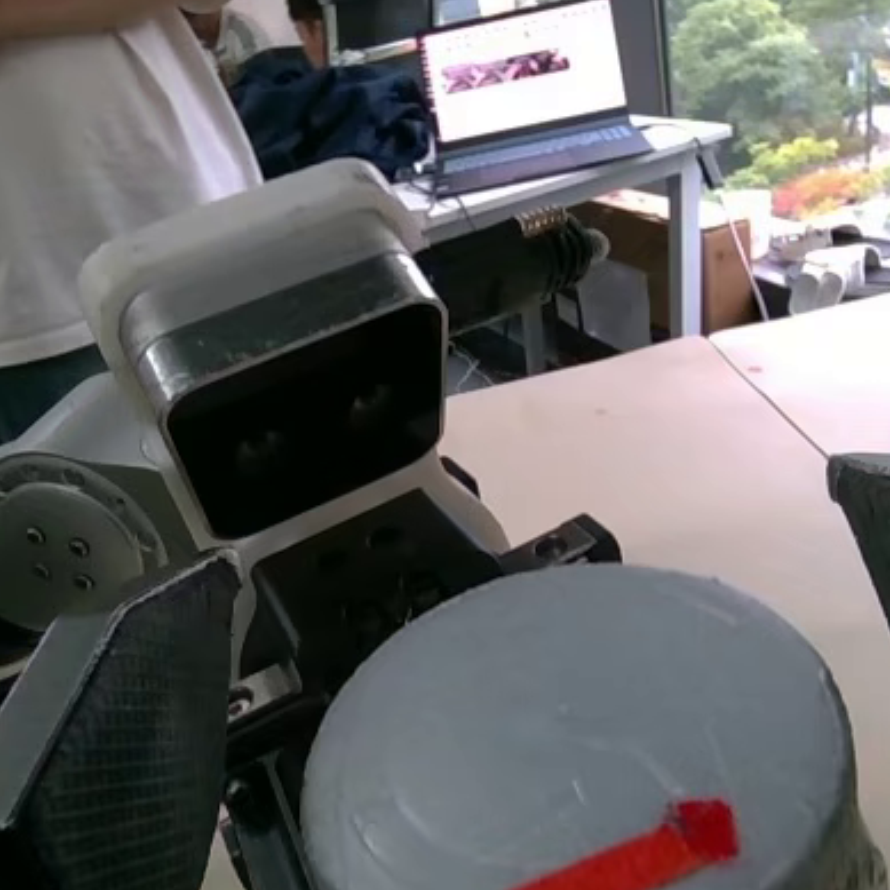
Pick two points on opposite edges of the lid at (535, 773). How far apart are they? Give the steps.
Actual size ≈ 4.9 cm
Endpoints: (302, 823), (844, 707)
Size in pixels = √((844 - 302)² + (823 - 707)²) = 554 px
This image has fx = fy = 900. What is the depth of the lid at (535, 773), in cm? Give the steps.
Distance = focal length · actual size / size in pixels = 900 · 4.9 / 554 = 8.0 cm
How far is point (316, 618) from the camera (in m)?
0.146
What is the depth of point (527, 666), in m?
0.086
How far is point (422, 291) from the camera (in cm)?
12.3
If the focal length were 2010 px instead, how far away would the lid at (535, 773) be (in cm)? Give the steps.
Distance = focal length · actual size / size in pixels = 2010 · 4.9 / 554 = 17.8 cm
